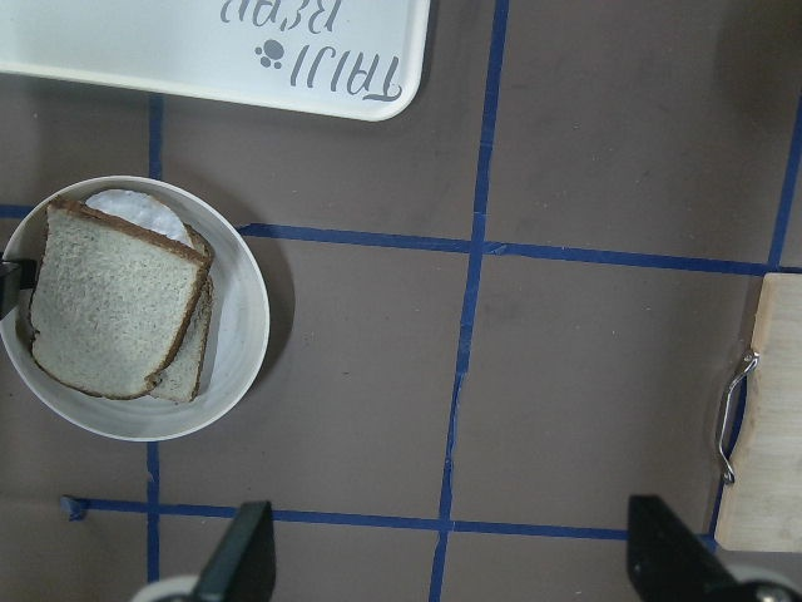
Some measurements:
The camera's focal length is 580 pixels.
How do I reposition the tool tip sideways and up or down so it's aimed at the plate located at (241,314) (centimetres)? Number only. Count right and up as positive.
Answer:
(-13.7, +1.6)
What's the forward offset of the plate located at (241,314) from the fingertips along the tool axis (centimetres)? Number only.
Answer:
29.0
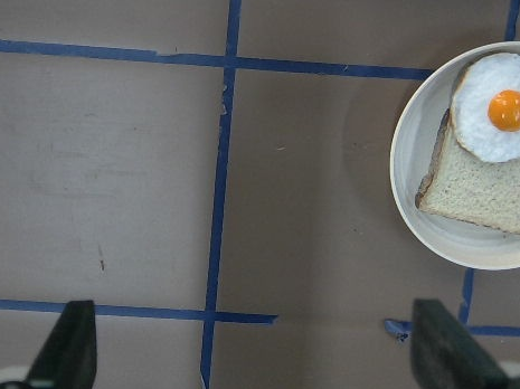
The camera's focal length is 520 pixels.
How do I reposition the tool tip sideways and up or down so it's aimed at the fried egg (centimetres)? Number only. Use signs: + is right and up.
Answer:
(+22.7, +5.0)
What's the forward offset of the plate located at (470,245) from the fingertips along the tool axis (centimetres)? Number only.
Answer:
29.6
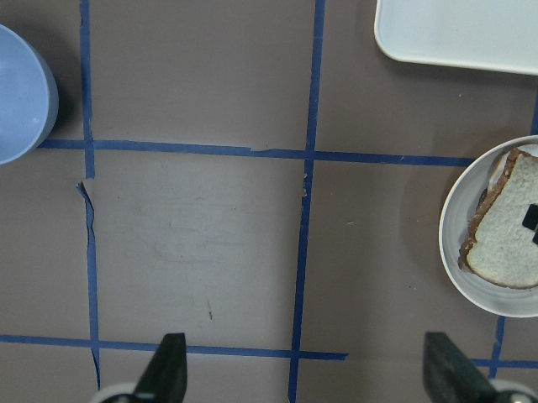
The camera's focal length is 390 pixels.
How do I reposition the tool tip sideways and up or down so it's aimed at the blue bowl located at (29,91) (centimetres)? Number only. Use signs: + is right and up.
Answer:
(-26.7, +14.5)
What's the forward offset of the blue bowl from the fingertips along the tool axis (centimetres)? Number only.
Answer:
26.0
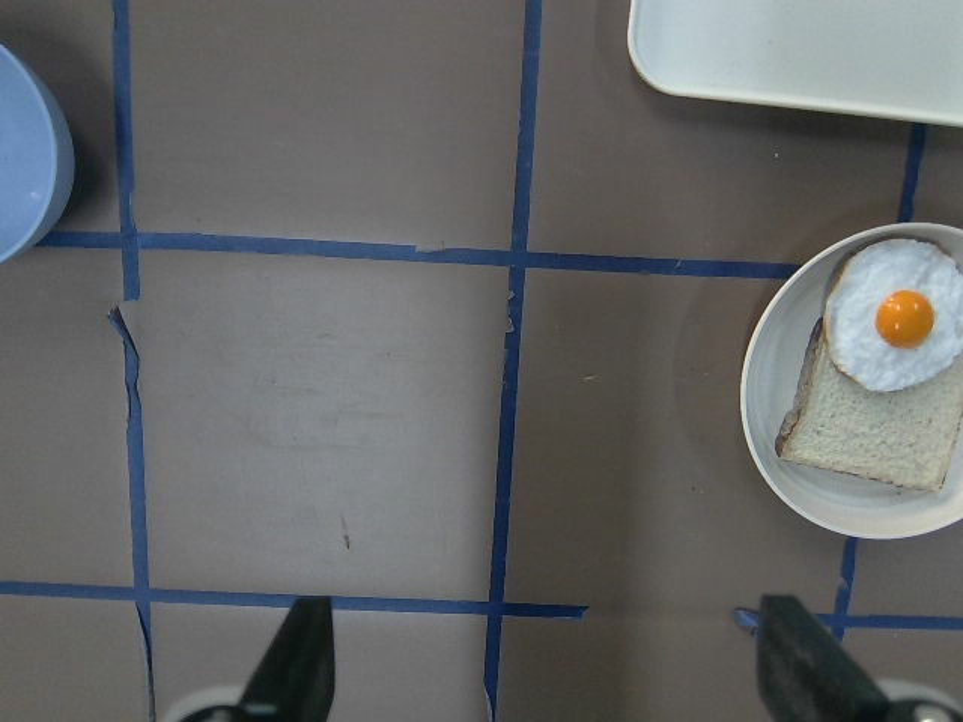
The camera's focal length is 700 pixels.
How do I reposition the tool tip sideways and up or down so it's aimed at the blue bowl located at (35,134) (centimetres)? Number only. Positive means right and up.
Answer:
(-27.8, +16.3)
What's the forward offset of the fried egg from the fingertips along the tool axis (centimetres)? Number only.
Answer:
26.1
